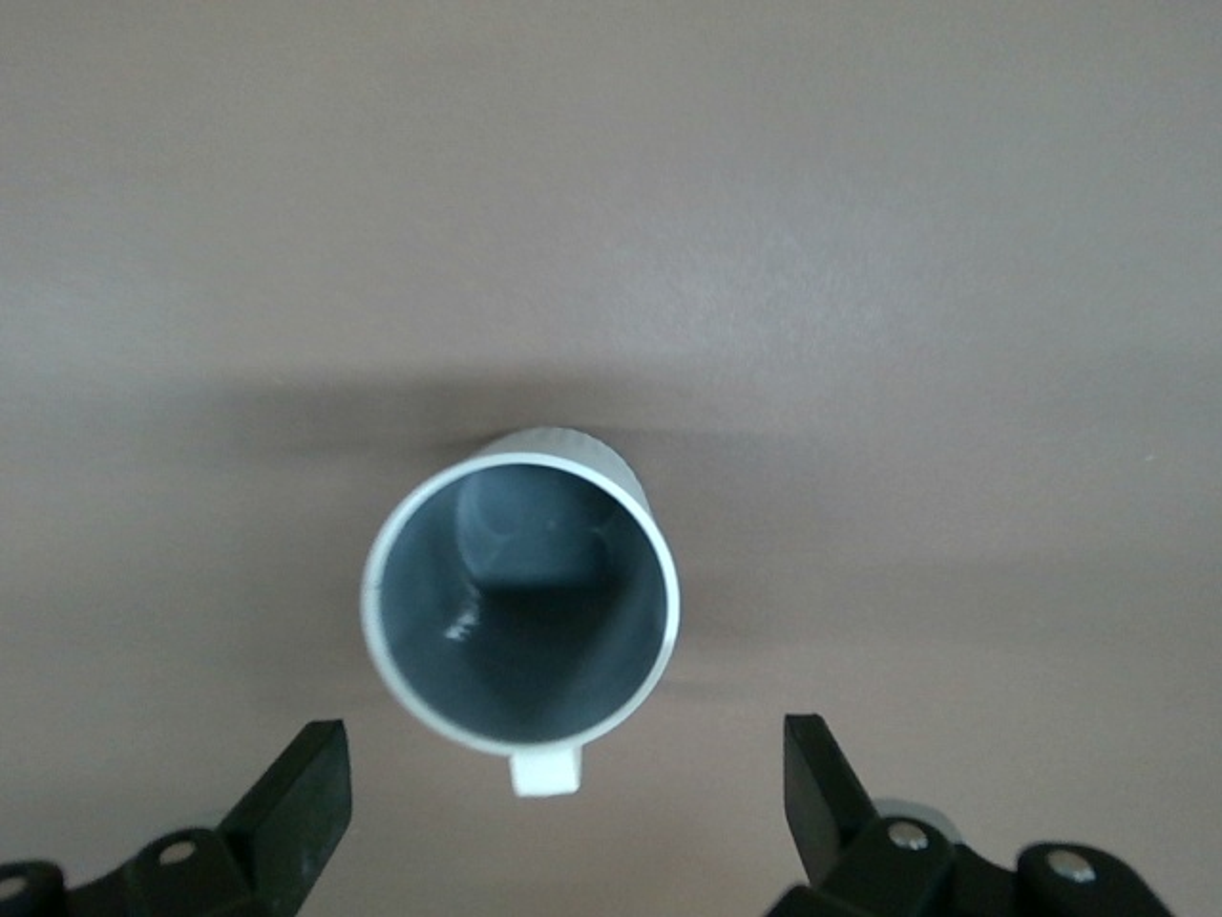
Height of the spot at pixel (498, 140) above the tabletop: 0.0 centimetres
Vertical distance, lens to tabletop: 26.9 centimetres
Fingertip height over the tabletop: 11.7 centimetres
